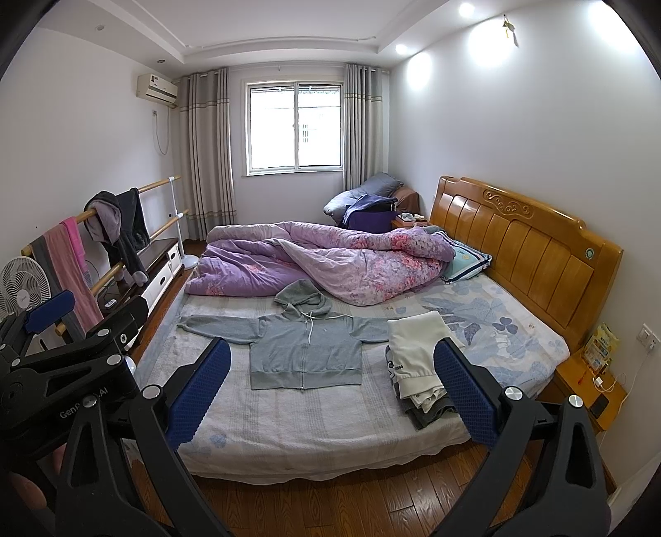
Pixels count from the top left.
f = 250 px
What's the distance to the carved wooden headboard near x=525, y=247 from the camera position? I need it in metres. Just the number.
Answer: 1.215
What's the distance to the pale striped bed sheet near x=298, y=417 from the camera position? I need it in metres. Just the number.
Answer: 0.726
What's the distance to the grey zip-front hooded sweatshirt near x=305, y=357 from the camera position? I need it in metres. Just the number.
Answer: 0.980
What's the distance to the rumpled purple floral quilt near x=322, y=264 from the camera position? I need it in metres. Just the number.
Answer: 1.420
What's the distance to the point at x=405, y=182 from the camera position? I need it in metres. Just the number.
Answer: 3.088
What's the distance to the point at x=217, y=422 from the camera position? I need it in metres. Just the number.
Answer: 0.663
